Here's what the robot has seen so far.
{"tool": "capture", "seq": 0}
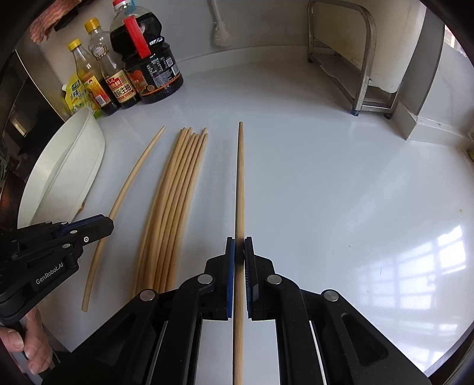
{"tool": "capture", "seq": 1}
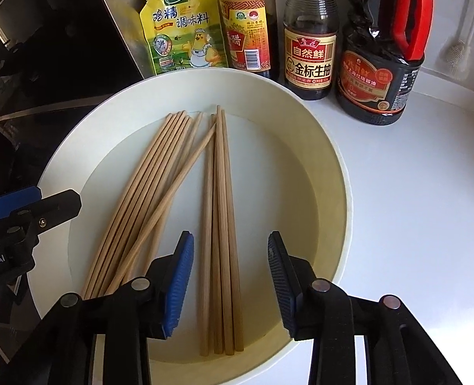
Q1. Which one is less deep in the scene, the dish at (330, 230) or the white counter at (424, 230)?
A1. dish

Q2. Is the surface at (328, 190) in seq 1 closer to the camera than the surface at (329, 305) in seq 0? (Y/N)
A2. N

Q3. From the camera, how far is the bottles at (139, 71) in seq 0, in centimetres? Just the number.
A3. 23.2

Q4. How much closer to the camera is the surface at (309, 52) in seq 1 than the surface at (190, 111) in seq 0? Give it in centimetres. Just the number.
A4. 3.8

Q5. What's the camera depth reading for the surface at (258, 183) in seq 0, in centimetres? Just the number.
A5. 18.1

